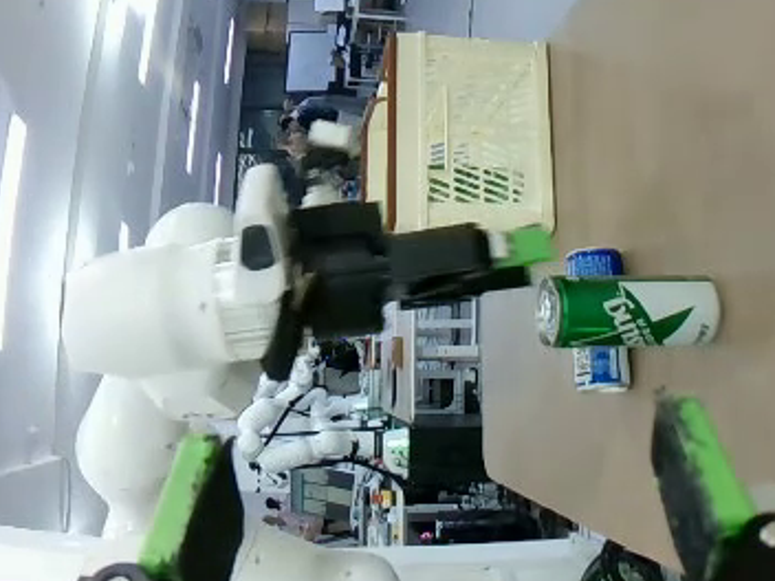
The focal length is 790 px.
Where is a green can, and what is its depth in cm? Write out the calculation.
Position in the image: (582, 311)
Endpoints: (538, 311), (721, 311)
Apparent span = 721 − 538 = 183 px
Real span ≈ 14.0 cm
Depth = focal length × real span ÷ apparent span = 790 × 14.0 ÷ 183 = 60.4 cm
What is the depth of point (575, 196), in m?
0.90
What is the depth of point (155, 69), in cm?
458.4
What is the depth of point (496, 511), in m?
3.06
